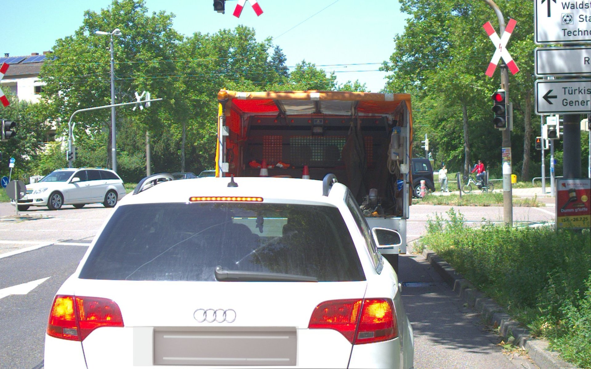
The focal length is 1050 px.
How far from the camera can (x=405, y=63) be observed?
69.8m

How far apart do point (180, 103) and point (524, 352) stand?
2771 inches

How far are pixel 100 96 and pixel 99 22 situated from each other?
22.8 ft

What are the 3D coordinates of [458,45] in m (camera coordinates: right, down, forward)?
(10.55, -8.57, 67.33)

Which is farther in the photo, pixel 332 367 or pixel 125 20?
pixel 125 20

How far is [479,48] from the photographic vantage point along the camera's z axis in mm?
64779

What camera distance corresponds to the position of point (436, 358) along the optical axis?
842 centimetres

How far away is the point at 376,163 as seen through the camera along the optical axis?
15.0 meters

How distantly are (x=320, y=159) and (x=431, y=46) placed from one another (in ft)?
193

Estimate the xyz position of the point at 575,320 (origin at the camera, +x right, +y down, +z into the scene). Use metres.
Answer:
(2.10, 1.04, 7.87)

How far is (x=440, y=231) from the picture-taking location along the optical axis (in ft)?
66.9

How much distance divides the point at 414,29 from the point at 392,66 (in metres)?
3.03

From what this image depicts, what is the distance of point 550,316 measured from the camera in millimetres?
8935

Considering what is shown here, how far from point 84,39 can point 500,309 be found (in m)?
71.9

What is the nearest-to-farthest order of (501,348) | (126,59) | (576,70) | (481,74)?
(501,348)
(576,70)
(481,74)
(126,59)

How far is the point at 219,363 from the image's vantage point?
4.38 metres

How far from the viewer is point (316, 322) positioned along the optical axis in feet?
14.2

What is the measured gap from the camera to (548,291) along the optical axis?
979 centimetres

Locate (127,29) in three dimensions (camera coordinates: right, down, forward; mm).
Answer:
(-11237, -10171, 71417)

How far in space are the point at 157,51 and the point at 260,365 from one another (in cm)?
7286

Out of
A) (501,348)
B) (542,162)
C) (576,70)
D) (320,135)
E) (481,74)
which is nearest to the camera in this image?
(501,348)
